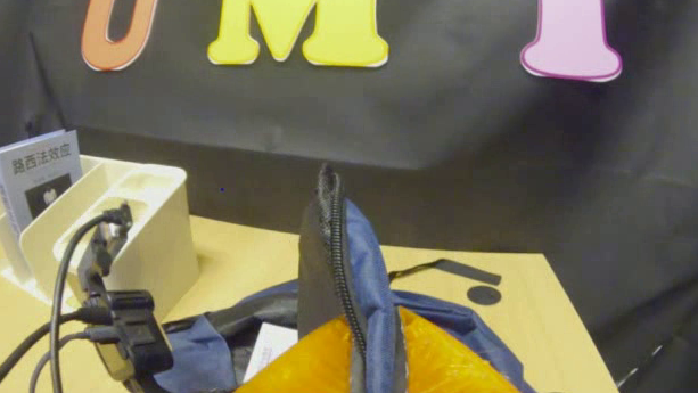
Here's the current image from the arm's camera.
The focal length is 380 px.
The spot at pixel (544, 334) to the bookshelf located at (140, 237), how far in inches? 21.6 inches
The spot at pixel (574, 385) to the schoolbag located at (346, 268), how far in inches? 16.0 inches
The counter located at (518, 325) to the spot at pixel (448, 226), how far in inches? 9.6 inches
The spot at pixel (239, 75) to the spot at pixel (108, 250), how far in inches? 18.2 inches
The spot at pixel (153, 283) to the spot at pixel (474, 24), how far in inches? 24.5 inches
